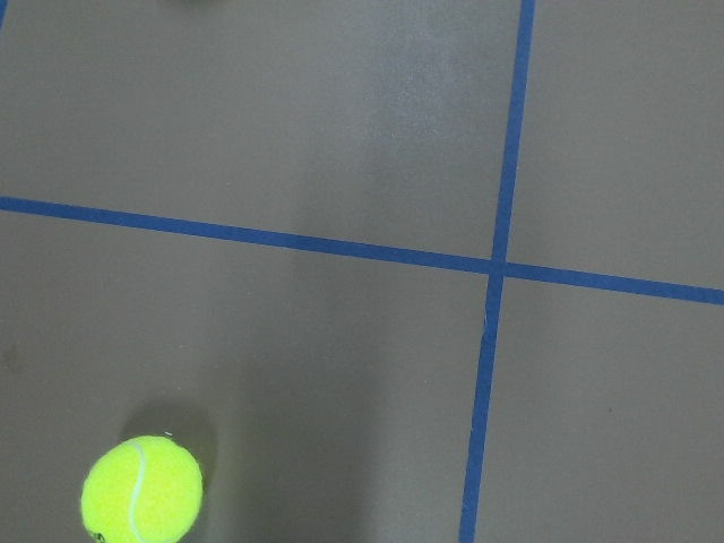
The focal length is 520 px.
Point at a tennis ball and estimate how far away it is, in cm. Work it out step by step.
Location: (141, 491)
Endpoints: (83, 489), (201, 489)
Size in the image = 201 − 83 = 118 px
True size ≈ 6.7 cm
Distance = focal length × true size / size in the image = 520 × 6.7 / 118 = 29.5 cm
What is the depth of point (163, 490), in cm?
30.2
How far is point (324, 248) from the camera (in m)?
0.369
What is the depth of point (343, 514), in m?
0.347
